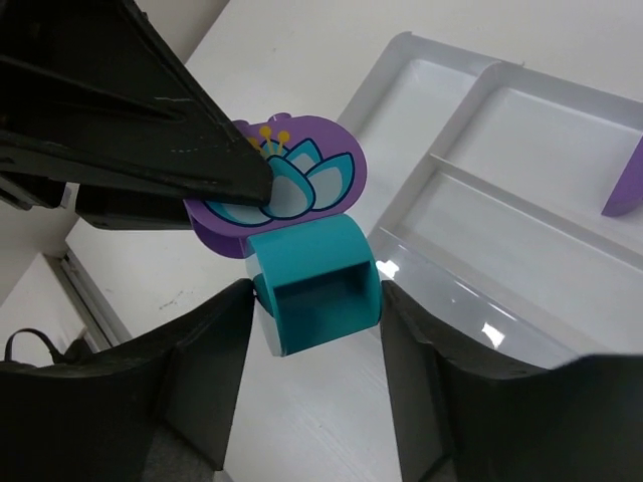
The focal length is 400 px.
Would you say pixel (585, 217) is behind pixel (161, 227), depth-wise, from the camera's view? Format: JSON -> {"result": true}
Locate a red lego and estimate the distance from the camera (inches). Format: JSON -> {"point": null, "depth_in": null}
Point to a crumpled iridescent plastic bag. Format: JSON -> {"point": null}
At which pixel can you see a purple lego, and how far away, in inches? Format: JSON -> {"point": [291, 186], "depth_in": 5.1}
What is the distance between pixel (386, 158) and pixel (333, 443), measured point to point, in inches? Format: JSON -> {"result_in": 11.0}
